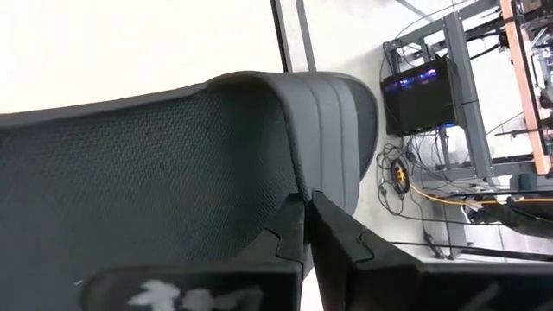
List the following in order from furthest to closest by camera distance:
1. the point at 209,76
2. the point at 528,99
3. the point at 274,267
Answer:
the point at 528,99 > the point at 209,76 > the point at 274,267

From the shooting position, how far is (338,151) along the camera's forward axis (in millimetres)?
135

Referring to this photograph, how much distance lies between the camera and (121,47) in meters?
0.138

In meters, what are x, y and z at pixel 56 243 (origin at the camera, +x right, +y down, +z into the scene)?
(-0.096, 0.037, 0.120)

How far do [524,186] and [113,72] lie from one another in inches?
111.07

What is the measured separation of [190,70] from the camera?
0.531 feet

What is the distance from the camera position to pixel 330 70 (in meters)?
1.803

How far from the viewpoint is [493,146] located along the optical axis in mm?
2070

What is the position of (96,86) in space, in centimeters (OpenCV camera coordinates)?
(-8.5, -3.3, 12.9)

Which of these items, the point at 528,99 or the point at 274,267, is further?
the point at 528,99

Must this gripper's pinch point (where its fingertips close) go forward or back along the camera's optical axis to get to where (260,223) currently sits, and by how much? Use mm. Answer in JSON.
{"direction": "forward", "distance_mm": 36}

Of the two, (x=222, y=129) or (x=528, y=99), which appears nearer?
(x=222, y=129)

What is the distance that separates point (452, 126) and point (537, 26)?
102.9 cm

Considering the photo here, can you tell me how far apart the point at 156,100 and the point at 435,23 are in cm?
252.4

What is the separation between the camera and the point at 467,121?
1954mm

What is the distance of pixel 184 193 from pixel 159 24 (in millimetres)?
95

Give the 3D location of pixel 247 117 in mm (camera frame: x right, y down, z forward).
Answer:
(-15, -19, 133)

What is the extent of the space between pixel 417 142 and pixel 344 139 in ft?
8.049

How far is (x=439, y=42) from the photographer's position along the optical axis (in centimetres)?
218.6

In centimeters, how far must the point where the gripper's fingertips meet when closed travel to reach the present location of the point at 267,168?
3.8

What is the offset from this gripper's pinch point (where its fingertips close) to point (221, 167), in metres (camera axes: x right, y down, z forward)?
(-0.038, -0.014, 0.029)

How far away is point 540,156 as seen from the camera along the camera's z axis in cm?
172.0

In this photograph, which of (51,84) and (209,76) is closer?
(51,84)

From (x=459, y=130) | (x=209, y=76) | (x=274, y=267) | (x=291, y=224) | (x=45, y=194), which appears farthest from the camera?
(x=459, y=130)

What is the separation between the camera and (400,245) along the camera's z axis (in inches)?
82.93

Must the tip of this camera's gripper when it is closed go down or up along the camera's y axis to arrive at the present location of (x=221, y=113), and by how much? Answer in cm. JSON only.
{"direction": "up", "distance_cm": 3.9}

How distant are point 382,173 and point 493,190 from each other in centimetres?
104.0
